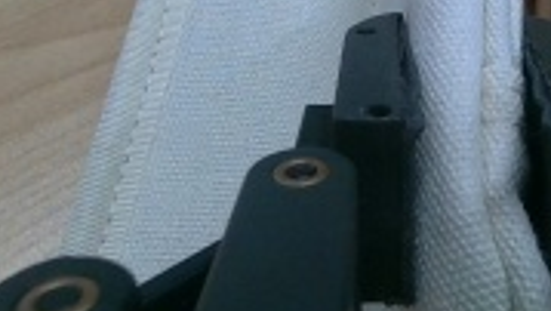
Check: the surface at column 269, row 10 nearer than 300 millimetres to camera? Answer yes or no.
Yes.
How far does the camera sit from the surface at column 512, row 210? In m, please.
0.085 metres.
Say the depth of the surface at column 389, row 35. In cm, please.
10.1 centimetres.
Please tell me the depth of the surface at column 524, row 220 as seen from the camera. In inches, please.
3.3 inches.
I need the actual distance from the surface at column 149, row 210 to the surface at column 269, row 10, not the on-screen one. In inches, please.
2.4 inches.
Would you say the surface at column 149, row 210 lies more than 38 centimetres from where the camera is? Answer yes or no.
No.
